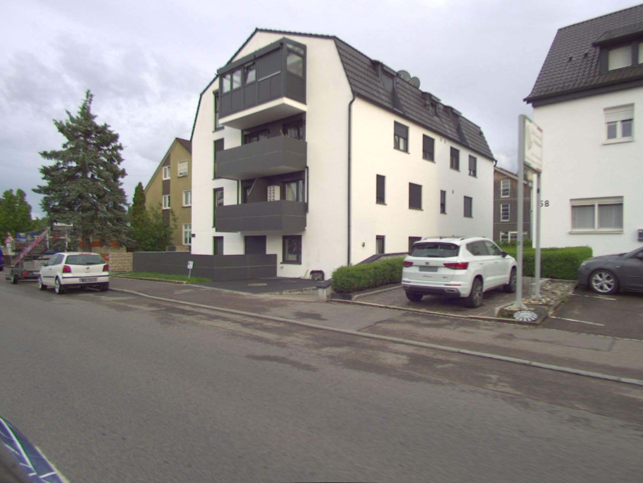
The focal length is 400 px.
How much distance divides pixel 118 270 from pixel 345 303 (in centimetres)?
2002

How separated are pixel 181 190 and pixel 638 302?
33.6 m

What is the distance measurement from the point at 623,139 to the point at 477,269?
400 inches

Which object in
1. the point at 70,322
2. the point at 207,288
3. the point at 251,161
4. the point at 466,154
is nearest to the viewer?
the point at 70,322

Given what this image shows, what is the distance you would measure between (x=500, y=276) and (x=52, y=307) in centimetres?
1222

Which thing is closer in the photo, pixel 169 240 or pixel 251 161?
pixel 251 161

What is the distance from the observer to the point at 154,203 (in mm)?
38895

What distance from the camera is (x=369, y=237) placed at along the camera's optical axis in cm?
1805

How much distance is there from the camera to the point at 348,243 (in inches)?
677

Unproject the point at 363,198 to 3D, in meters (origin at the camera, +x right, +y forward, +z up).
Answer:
(1.87, 17.72, 1.84)

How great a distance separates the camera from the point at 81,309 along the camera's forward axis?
35.6 feet

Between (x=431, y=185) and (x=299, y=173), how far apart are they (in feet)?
26.4

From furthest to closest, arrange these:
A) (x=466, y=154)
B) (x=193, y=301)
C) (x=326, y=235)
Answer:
(x=466, y=154)
(x=326, y=235)
(x=193, y=301)

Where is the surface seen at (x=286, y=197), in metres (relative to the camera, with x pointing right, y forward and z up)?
(-1.75, 20.39, 2.16)

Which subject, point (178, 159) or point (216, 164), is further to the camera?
point (178, 159)

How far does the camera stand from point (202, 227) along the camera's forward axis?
24.9 m

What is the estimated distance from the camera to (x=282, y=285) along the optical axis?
16.2 metres

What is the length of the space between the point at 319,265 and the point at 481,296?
32.7ft

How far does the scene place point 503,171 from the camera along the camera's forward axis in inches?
1889

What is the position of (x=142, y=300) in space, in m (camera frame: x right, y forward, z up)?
(-5.72, 13.06, -1.83)

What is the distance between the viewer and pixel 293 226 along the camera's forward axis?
1824cm

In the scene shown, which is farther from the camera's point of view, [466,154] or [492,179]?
[492,179]

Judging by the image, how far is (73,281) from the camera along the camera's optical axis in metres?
14.4
